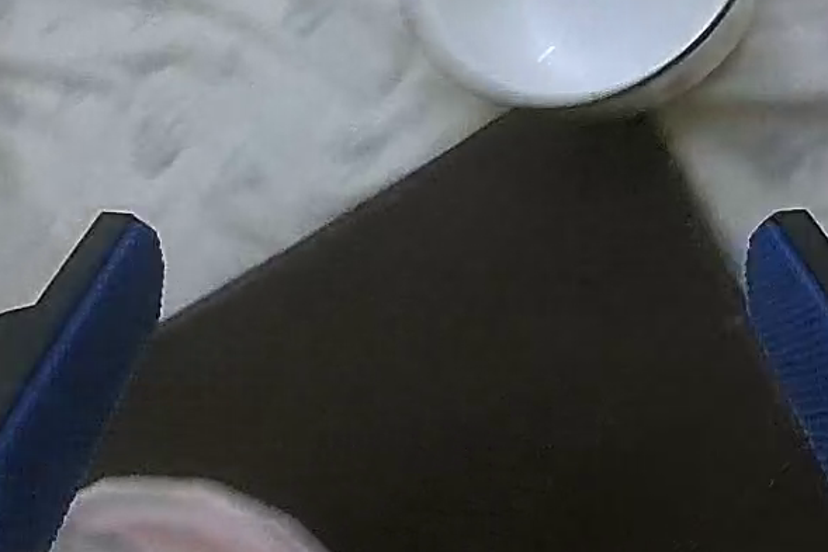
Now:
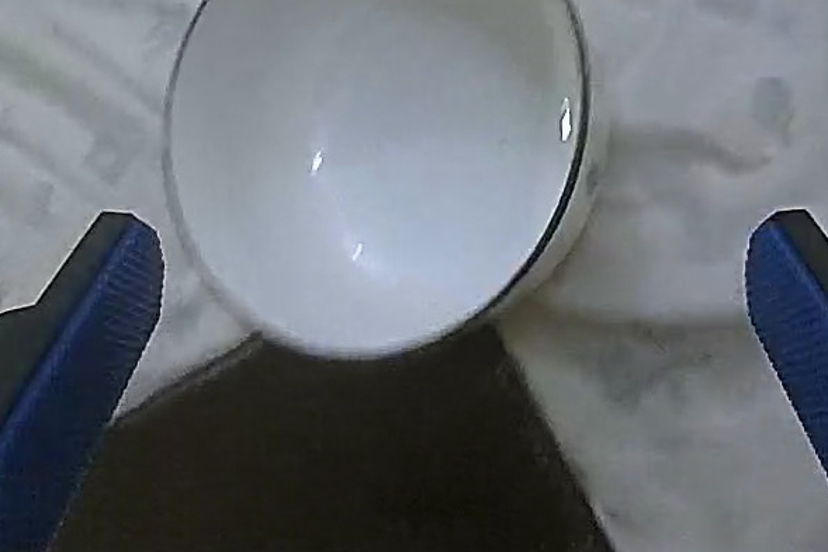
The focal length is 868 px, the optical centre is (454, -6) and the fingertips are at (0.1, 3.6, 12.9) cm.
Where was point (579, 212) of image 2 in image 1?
[744, 13]
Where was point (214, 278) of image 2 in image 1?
[456, 64]
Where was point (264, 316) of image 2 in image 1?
[510, 85]
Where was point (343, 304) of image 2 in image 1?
[559, 78]
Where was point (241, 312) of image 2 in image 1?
[484, 89]
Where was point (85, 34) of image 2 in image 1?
out of view
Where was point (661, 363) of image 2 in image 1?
[807, 142]
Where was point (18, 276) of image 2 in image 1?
[200, 129]
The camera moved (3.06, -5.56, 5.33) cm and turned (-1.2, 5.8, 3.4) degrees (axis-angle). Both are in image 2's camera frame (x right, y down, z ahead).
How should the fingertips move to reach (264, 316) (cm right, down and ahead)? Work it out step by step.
Same point in image 1: (510, 85)
Lens distortion: too large to triangulate
Depth by eye ≈ 18.9 cm
Right of the camera ≈ -4.4 cm
Down from the camera ≈ 7.5 cm
From the fingertips = (right, down, depth) - fingertips = (-4.4, 7.5, 18.9) - (0.1, 3.6, 12.9) = (-4.5, 3.9, 6.0) cm
Between the fingers? no
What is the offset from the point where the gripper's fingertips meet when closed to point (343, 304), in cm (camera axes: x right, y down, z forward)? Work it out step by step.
Same point in image 1: (559, 78)
Lens distortion: large, but it mostly cancels out here
With the camera's turn undone = (559, 78) rotated by (1.2, -5.8, -3.4) degrees = (475, 55)
Shift in y = 55 - 304 = -249 px
Pixels from centre = 55 - (-6) = 61 px
Depth = (focal length × move down - pixels from centre × move ahead) / shift = (868 × (-5.56) - 61 × 5.33) / (-249) = (-4826.08 - 325.13) / (-249) = -5151.21 / (-249) = 20.7 cm
Right of the camera ≈ -2.8 cm
Down from the camera ≈ 7.8 cm
From the fingertips = (right, down, depth) - fingertips = (-2.8, 7.8, 20.7) - (0.1, 3.6, 12.9) = (-2.9, 4.2, 7.8) cm
Between the fingers? no
